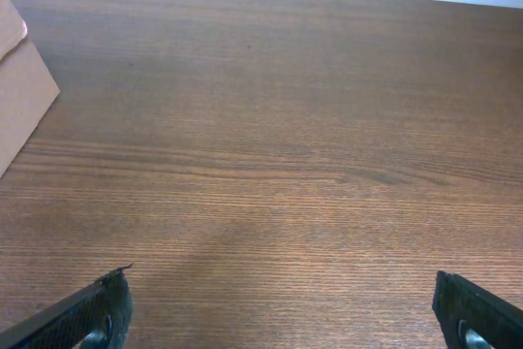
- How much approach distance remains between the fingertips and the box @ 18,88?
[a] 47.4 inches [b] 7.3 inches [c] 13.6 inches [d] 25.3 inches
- b
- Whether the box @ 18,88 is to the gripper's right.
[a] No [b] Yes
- a
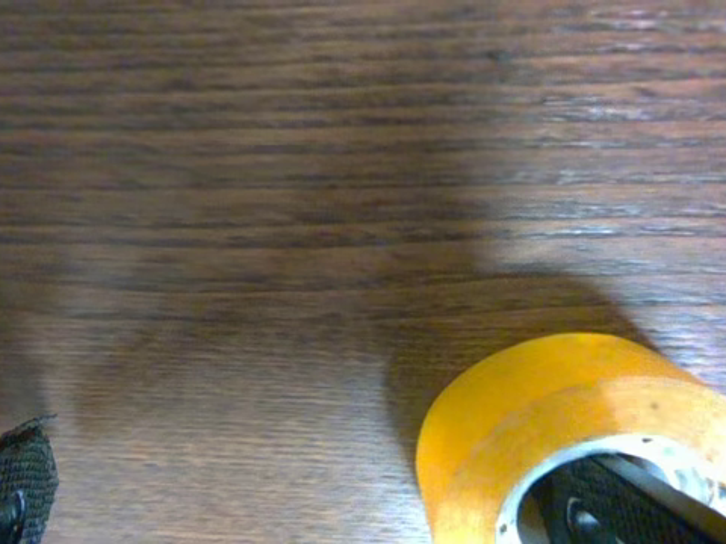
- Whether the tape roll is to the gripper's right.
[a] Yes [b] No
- a
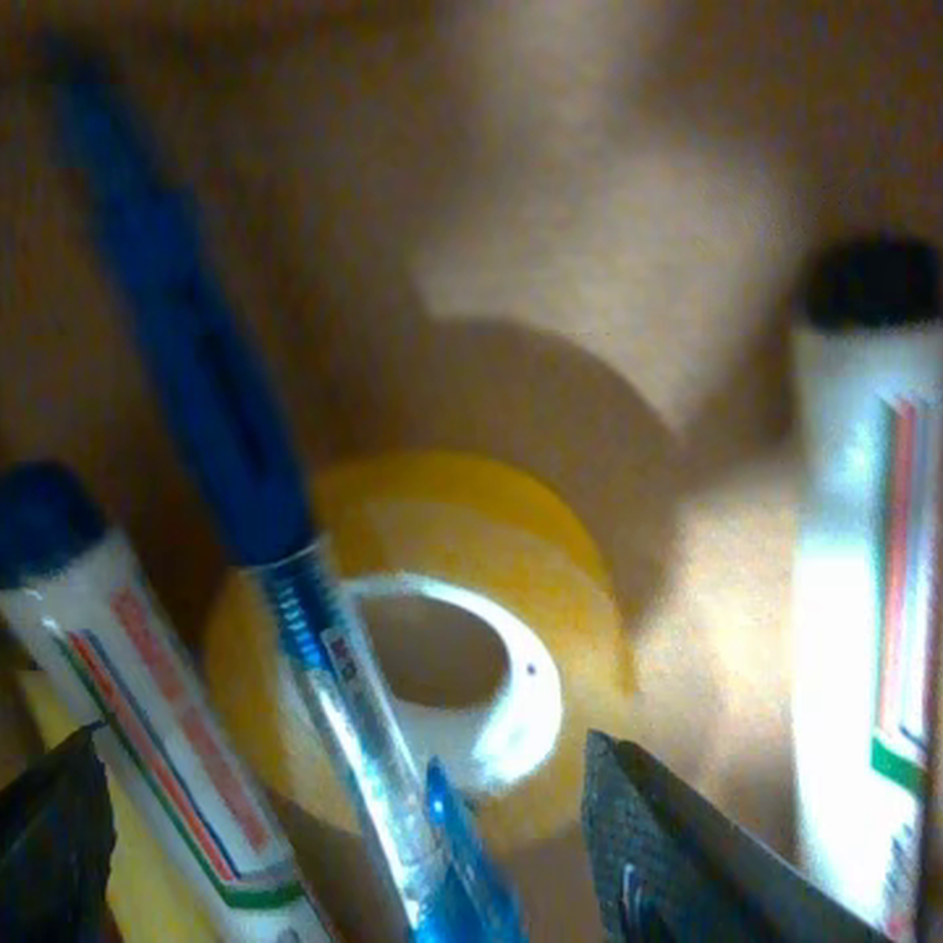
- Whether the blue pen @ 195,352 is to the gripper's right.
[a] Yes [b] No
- b
